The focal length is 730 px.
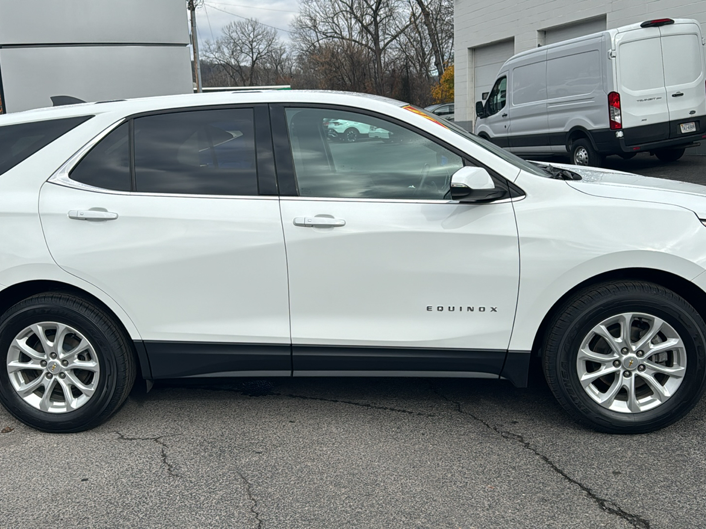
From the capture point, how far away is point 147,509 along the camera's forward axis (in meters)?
3.02

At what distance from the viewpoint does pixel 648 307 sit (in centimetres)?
346

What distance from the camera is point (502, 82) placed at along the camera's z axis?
15.8 meters

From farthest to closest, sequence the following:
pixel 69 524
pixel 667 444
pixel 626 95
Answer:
pixel 626 95, pixel 667 444, pixel 69 524

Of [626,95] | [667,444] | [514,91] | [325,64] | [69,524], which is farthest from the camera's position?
[325,64]

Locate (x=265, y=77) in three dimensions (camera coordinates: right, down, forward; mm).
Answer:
(-8227, -17625, 68188)

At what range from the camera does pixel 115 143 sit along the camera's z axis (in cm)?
376

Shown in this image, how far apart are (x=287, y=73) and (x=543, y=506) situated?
6504 cm

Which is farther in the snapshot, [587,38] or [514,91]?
[514,91]

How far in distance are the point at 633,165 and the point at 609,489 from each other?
1238cm

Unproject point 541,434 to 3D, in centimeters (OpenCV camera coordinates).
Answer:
(93, 84, 363)

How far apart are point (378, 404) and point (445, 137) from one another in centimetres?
151

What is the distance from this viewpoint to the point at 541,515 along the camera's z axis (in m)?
2.90

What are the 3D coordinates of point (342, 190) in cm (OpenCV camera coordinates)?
(-5, -37, 362)

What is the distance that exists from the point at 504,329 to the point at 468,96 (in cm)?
2116

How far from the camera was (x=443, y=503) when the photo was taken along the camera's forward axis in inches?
118

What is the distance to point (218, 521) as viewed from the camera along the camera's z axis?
2.92m

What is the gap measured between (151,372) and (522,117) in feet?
41.6

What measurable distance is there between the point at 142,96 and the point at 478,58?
50.5 ft

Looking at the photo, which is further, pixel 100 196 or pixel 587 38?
pixel 587 38

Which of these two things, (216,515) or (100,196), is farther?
(100,196)

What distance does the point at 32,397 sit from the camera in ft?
12.4

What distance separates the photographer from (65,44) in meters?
9.57
